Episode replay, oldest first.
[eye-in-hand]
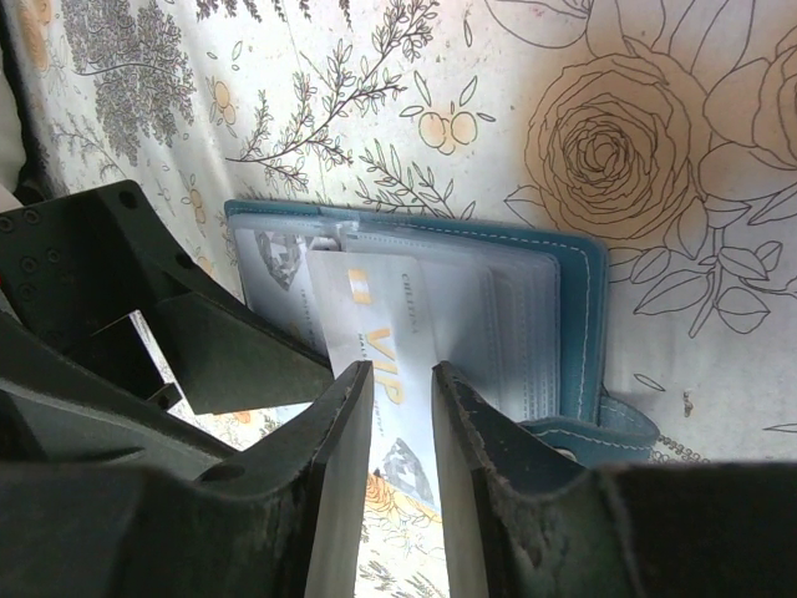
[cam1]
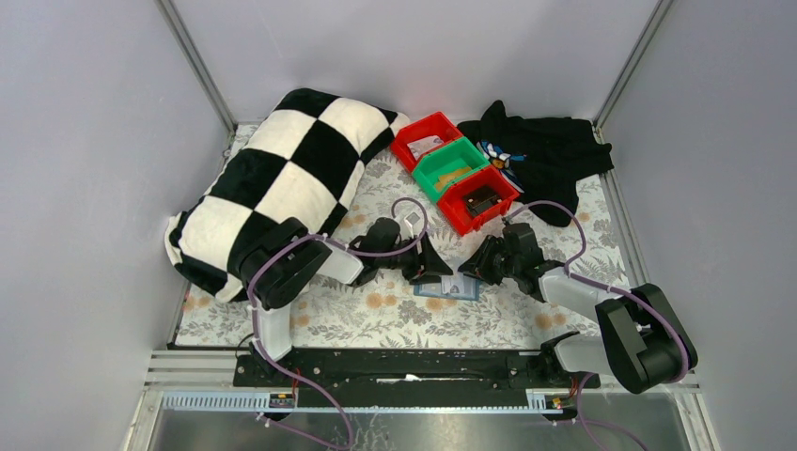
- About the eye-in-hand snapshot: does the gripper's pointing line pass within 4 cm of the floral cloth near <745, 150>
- no
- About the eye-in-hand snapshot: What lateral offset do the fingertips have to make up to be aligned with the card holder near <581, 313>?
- 4.3 cm to the right
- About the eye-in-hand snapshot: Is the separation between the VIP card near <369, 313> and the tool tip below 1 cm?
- no
